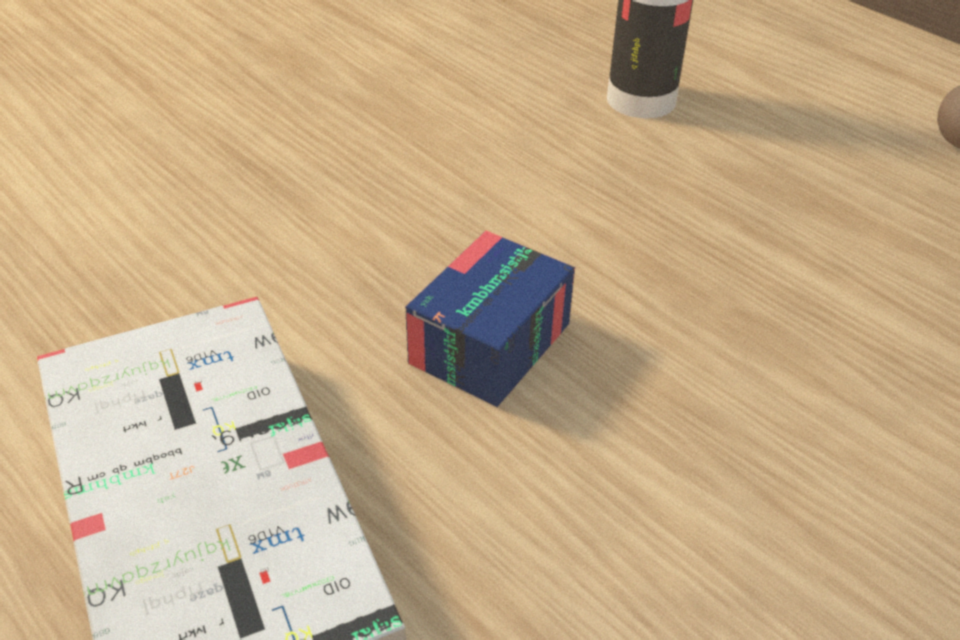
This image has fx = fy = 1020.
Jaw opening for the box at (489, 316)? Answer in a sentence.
I'd put it at 0.076 metres.
